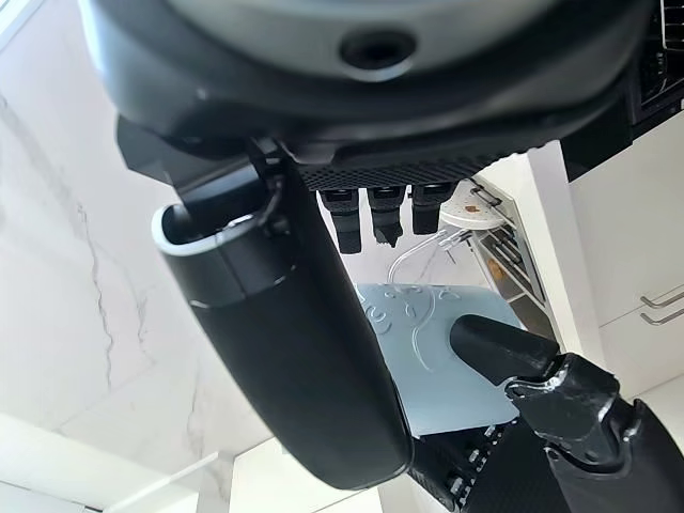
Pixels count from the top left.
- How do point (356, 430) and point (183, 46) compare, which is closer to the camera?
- Point (183, 46).
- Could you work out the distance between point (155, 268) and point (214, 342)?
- 98.4 cm.
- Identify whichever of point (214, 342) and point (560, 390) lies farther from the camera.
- Point (560, 390).
